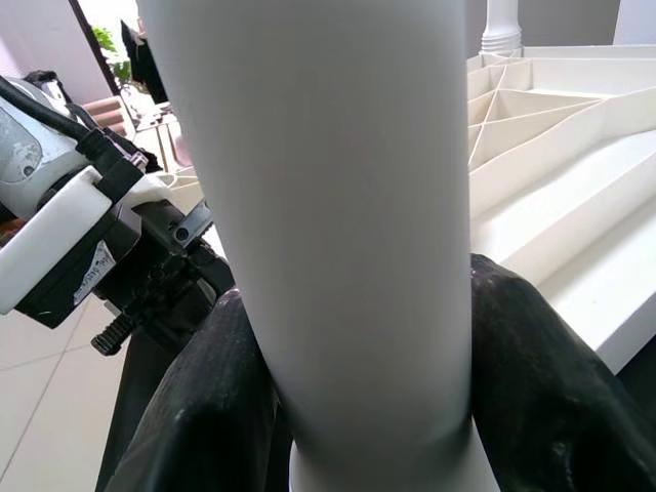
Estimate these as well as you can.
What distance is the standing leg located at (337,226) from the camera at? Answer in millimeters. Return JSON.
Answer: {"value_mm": 51}
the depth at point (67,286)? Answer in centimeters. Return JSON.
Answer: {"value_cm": 12.8}
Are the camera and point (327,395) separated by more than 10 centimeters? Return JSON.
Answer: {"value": false}
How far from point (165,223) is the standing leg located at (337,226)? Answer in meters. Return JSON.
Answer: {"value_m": 0.153}
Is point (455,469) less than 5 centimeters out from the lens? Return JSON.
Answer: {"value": false}
